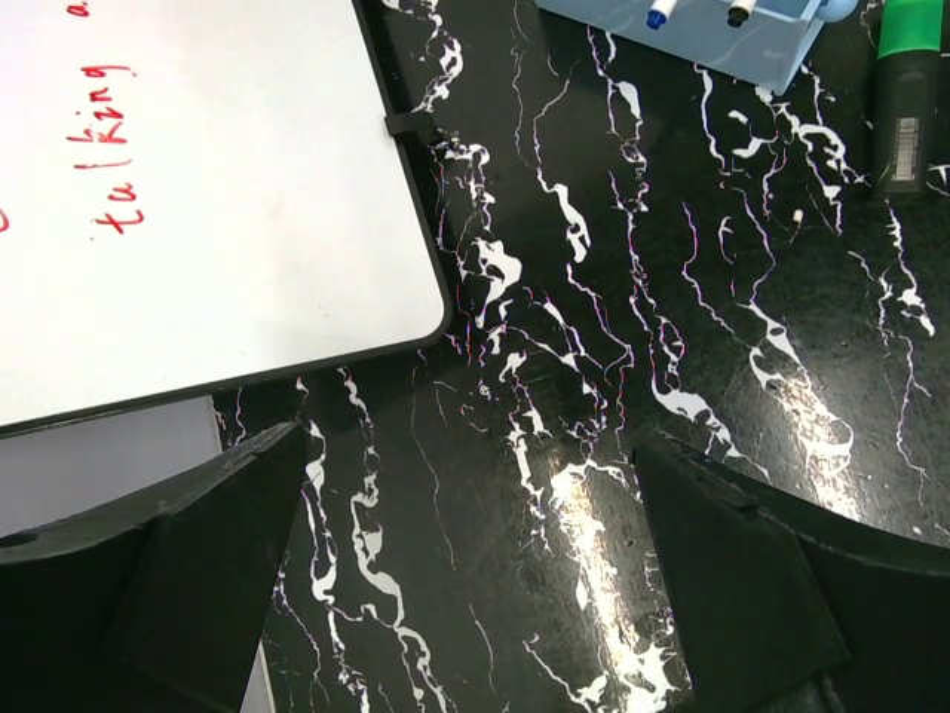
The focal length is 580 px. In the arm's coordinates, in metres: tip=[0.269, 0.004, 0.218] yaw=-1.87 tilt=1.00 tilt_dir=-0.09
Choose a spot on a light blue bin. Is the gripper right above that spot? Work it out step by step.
Light blue bin: at (763, 52)
Where the gripper would land: (578, 427)
Offset right in the image ≈ 0.103 m
Offset up in the image ≈ 0.195 m
Image right, in the arm's axes = (cos(yaw), sin(yaw)) = (cos(-1.87), sin(-1.87)) = (-0.295, -0.956)
Image up, in the arm's axes = (-sin(yaw), cos(yaw)) = (0.956, -0.295)
Move = offset right × image right + offset up × image up = 0.103 × (-0.295, -0.956) + 0.195 × (0.956, -0.295) = (0.156, -0.156) m
Goal = tip + move = (0.269, 0.004) + (0.156, -0.156) = (0.425, -0.152) m
Length of the move = √(0.156² + (-0.156)²) = 0.221 m
Lined up (within 0.02 m)? 0.221 ≥ 0.02, so no
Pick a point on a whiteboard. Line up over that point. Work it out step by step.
Whiteboard: at (275, 253)
Where the gripper would land: (578, 427)
Offset right in the image ≈ -0.157 m
Offset up in the image ≈ 0.095 m
Image right, in the arm's axes = (cos(yaw), sin(yaw)) = (cos(-1.87), sin(-1.87)) = (-0.295, -0.956)
Image up, in the arm's axes = (-sin(yaw), cos(yaw)) = (0.956, -0.295)
Move = offset right × image right + offset up × image up = -0.157 × (-0.295, -0.956) + 0.095 × (0.956, -0.295) = (0.137, 0.122) m
Goal = tip + move = (0.269, 0.004) + (0.137, 0.122) = (0.406, 0.126) m
Length of the move = √(0.137² + 0.122²) = 0.183 m
Already lined up (within 0.02 m)? 0.183 ≥ 0.02, so no
